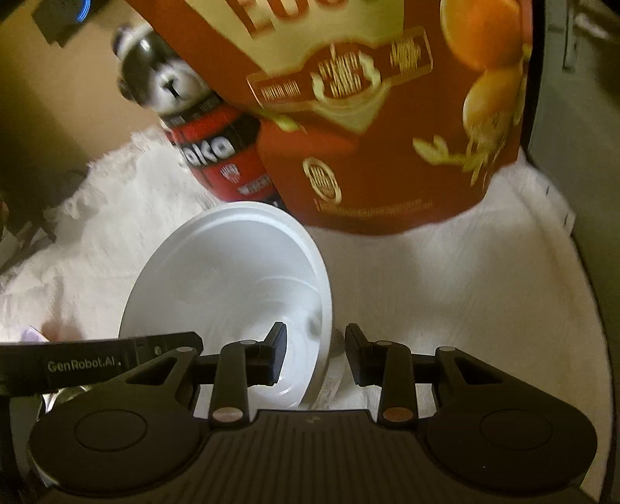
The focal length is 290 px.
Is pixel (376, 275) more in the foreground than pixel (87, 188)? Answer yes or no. yes
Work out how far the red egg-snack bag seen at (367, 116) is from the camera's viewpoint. 148 mm
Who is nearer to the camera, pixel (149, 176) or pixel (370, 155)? pixel (370, 155)
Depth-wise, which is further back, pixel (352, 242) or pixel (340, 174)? pixel (352, 242)
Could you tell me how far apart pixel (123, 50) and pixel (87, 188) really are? 295 mm
